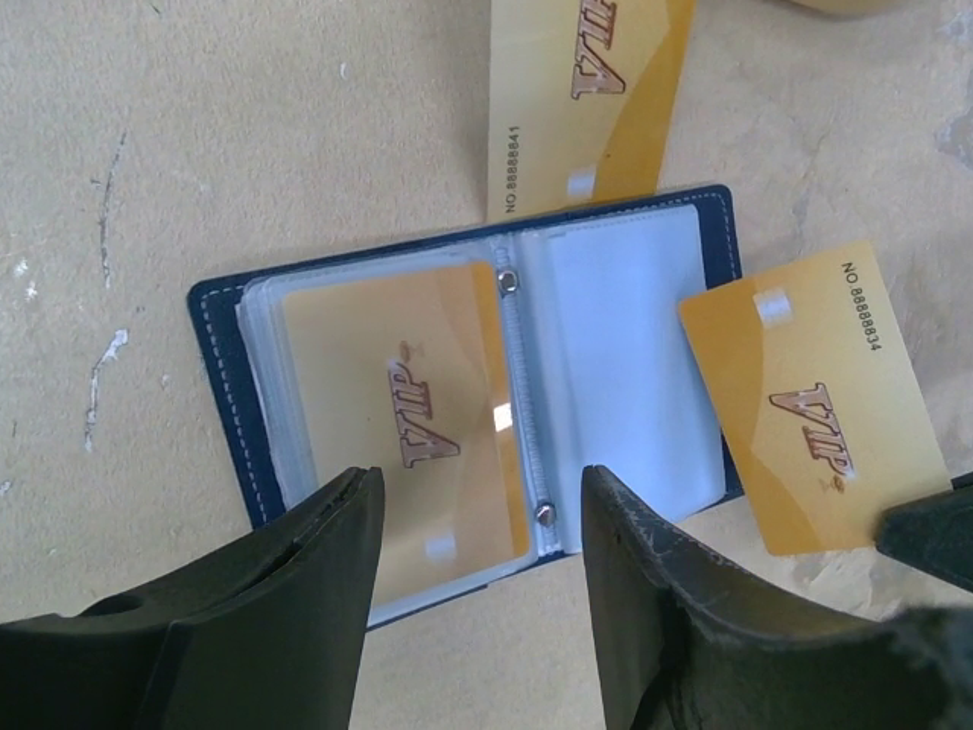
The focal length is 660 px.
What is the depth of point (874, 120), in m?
0.223
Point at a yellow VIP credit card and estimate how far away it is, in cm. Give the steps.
Position in the image: (792, 330)
Edges: (772, 269), (864, 544)
Span in the image = √((864 − 772)² + (544 − 269)²) = 290 px
Actual span ≈ 8.3 cm
Depth = focal length × actual span ÷ span in the image = 660 × 8.3 ÷ 290 = 18.9 cm
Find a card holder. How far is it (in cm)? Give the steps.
Position in the image: (465, 361)
Edges: (238, 462), (698, 374)
Span in the image = √((698 − 238)² + (462 − 374)²) = 468 px
Actual span ≈ 13.2 cm
Depth = focal length × actual span ÷ span in the image = 660 × 13.2 ÷ 468 = 18.6 cm
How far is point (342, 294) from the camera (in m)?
0.160
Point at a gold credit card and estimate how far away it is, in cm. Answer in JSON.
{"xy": [587, 53], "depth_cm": 15.9}
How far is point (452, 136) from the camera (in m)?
0.175
